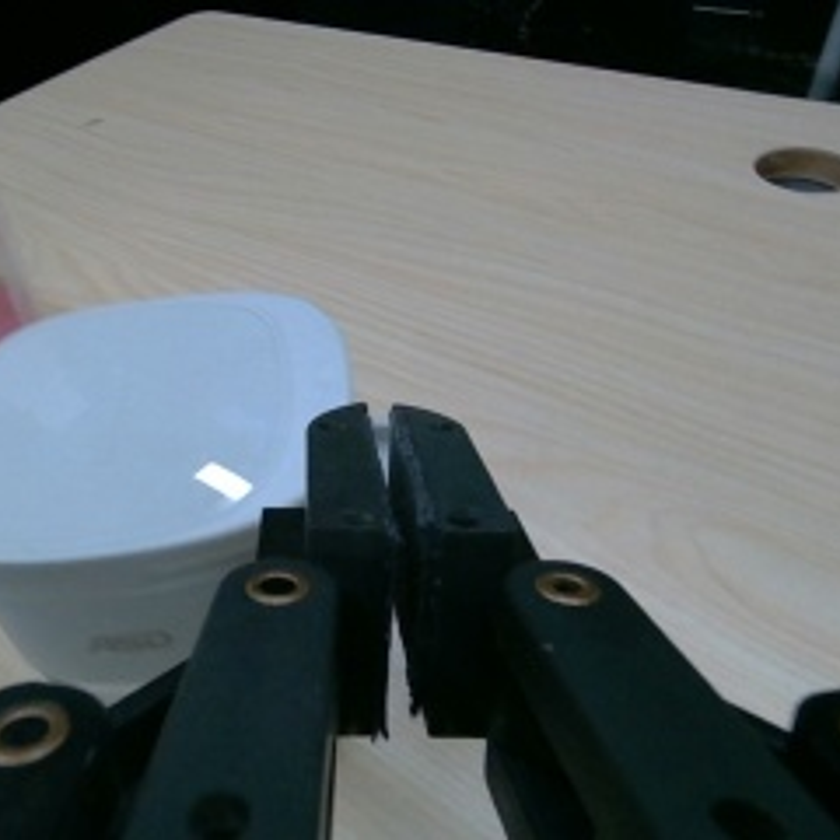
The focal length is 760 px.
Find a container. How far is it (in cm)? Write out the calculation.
Pixel: (131, 435)
Edges: (1, 621), (241, 294)
Size in the image = √((241 − 1)² + (621 − 294)²) = 406 px
Real size ≈ 8.8 cm
Distance = focal length × real size / size in the image = 760 × 8.8 / 406 = 16.5 cm
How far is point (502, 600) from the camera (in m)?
0.072
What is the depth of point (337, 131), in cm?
49.3
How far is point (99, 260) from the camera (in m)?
0.417
